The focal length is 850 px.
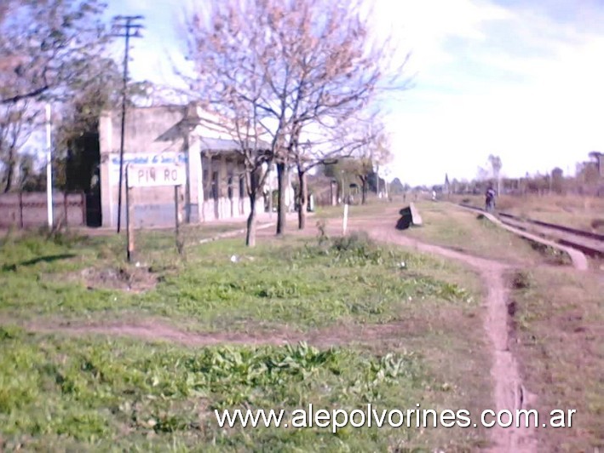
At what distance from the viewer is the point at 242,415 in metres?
6.94

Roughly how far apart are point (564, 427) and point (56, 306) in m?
8.32

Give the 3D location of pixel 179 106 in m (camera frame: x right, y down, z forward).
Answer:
(-3.48, -3.40, 24.23)

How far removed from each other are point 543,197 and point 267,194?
1720 cm

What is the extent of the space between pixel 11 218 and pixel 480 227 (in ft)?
68.1

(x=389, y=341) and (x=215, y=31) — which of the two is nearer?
(x=389, y=341)

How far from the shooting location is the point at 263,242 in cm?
2328

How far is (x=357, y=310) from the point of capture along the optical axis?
12250mm

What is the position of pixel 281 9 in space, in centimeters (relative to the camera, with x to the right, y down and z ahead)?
(-48, -510, 2006)

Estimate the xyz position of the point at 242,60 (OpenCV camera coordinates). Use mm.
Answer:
(-1434, -4005, 20515)

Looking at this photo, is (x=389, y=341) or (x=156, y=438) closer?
(x=156, y=438)

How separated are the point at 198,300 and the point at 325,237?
7286 mm

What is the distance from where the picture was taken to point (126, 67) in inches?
942

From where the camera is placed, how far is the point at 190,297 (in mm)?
13171

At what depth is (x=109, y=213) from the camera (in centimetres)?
3928

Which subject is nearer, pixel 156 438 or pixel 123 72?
pixel 156 438

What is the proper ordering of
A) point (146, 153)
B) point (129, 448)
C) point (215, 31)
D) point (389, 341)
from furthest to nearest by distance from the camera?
point (146, 153) → point (215, 31) → point (389, 341) → point (129, 448)

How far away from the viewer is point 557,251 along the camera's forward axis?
2163 cm

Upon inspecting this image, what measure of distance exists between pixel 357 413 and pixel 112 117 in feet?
109

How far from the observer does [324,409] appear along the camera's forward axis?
705 cm

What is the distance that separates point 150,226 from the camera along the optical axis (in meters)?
35.8

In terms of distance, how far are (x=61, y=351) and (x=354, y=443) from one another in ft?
13.2

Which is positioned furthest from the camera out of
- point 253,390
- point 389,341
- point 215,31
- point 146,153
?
point 146,153
